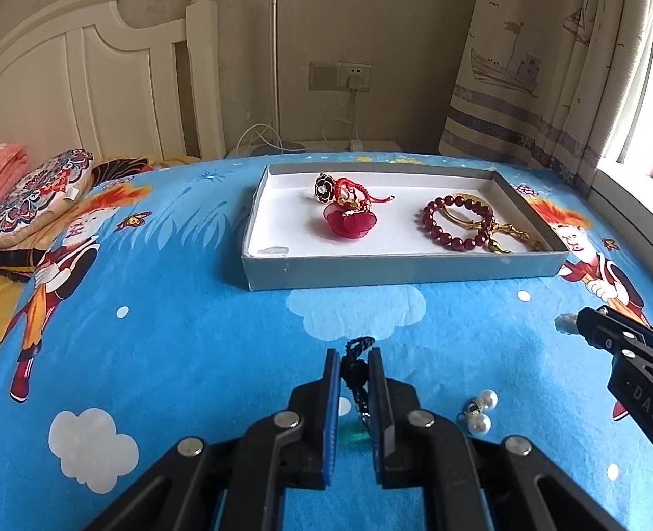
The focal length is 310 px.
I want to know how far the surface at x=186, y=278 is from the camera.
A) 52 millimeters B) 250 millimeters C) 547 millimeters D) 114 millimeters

B

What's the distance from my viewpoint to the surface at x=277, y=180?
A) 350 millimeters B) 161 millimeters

A

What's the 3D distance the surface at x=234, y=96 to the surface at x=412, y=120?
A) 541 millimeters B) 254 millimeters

A

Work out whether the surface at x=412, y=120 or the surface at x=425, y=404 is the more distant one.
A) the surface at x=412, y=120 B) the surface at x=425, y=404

A

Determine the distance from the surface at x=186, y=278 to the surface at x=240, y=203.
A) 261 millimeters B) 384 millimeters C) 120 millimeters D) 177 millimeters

C

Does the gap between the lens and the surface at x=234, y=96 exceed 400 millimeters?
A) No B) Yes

B

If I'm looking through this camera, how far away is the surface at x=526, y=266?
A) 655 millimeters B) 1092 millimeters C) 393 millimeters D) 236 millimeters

D

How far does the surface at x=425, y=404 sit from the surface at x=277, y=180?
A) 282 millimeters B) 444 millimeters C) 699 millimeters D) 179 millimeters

A

